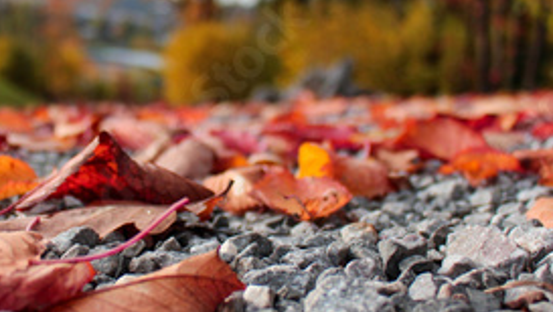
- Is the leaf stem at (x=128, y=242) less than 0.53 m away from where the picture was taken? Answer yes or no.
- yes
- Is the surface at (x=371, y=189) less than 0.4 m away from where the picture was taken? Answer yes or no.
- no
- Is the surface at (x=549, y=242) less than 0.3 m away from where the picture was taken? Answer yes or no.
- no
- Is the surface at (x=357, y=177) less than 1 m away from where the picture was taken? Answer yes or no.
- yes
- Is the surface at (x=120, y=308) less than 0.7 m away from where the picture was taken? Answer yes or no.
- yes
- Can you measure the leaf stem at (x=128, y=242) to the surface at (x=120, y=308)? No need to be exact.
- 2 in
